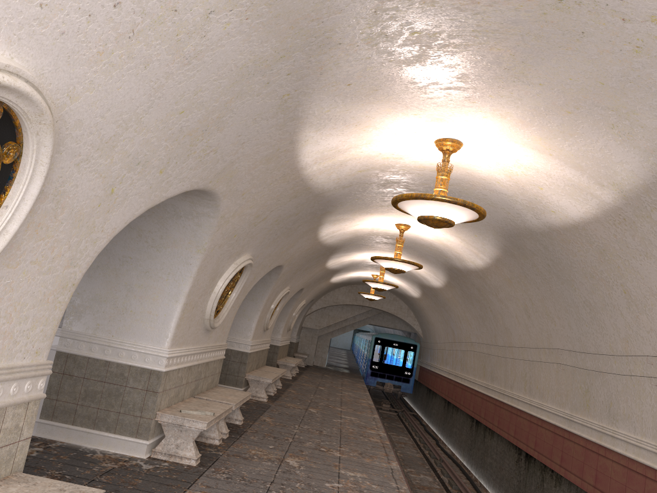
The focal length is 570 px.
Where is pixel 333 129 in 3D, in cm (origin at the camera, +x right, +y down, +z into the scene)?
(5, -114, 556)

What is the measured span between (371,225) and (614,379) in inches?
206

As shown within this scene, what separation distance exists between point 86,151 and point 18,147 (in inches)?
21.6

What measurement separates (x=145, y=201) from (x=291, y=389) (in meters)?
12.1

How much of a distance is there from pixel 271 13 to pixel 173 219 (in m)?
3.32

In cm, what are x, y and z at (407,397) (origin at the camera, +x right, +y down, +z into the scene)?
(396, 753, 2846)

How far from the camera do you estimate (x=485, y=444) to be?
13317mm

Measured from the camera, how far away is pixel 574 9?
11.5ft

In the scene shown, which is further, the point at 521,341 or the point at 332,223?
the point at 521,341

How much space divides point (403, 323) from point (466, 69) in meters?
23.5

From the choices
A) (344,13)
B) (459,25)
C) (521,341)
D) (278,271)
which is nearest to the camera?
(344,13)

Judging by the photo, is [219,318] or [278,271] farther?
[278,271]

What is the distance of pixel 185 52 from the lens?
3228 mm

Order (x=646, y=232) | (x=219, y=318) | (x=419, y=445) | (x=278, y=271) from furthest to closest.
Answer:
(x=419, y=445) > (x=278, y=271) > (x=219, y=318) > (x=646, y=232)

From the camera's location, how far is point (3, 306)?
10.6 feet

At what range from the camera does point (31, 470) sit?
5.31 m

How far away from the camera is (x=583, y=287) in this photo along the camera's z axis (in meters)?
7.52

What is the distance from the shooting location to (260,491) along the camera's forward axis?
19.7 feet

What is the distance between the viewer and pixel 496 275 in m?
10.6

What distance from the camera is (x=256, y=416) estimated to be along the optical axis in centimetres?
1036

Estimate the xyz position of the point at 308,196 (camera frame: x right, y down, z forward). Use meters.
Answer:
(-0.27, -0.68, 7.65)

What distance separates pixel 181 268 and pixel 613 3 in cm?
494

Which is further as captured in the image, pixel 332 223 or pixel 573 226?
pixel 332 223
